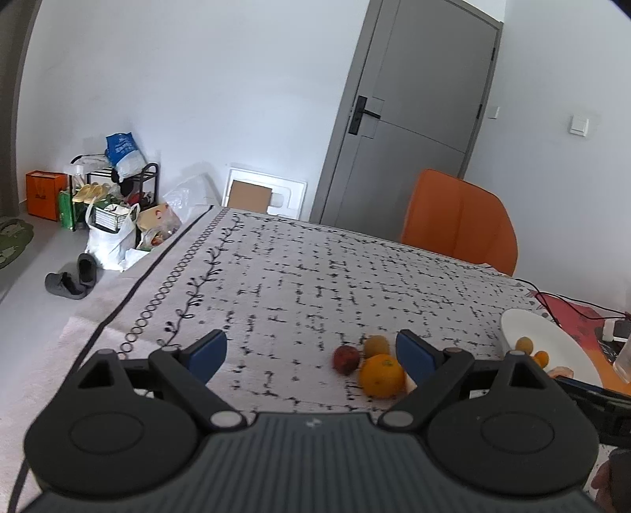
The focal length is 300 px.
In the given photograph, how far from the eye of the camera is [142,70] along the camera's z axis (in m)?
1.287

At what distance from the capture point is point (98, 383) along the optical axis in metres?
0.069

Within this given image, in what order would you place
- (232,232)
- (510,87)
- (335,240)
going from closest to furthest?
1. (232,232)
2. (335,240)
3. (510,87)

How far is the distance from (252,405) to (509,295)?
52.0cm

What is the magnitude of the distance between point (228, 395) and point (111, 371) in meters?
0.138

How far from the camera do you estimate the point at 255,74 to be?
1381 millimetres

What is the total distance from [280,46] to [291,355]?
1.681 metres

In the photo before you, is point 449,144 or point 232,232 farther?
point 449,144

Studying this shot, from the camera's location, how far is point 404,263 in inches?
18.95

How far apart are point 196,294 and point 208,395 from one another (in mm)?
232

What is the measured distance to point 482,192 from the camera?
848mm

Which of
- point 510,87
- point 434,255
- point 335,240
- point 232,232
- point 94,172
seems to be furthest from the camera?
point 94,172

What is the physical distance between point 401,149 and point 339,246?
1.378 meters

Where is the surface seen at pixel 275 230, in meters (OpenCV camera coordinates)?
(-0.062, -0.054, 0.474)

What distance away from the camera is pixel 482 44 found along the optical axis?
4.088ft

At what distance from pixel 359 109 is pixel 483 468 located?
1.723m

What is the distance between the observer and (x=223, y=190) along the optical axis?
169.1 cm

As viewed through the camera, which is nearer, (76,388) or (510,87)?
(76,388)

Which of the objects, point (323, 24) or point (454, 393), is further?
point (323, 24)

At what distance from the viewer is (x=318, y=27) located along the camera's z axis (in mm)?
1250

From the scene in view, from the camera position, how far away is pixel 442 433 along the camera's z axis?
5.2cm

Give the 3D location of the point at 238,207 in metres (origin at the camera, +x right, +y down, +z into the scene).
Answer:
(-0.438, -0.328, 1.666)

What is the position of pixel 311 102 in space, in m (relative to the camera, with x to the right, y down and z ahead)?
(-0.012, -0.903, 1.475)
